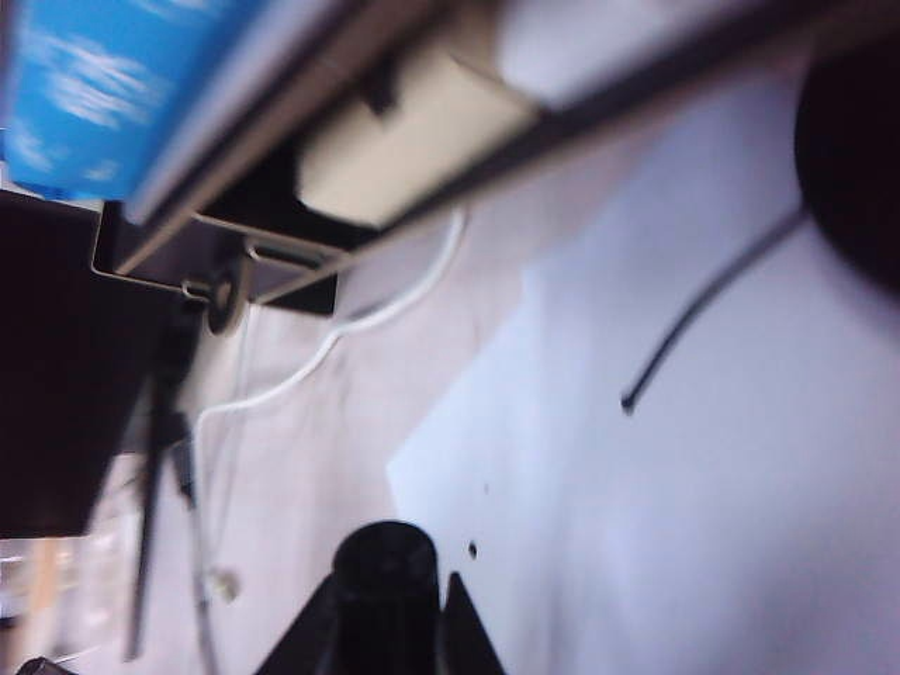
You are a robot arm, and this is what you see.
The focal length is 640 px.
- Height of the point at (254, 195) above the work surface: 8.6 centimeters
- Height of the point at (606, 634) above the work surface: 0.0 centimeters
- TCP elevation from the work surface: 9.4 centimeters
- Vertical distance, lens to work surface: 14.8 centimeters
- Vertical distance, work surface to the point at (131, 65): 13.4 centimeters
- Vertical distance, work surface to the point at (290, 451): 0.0 centimeters
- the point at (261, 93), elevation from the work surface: 10.8 centimeters
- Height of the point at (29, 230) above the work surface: 14.7 centimeters
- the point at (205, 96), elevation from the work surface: 11.7 centimeters
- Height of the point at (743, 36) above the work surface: 3.9 centimeters
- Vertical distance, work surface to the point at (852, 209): 1.6 centimeters
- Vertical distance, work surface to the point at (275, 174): 8.0 centimeters
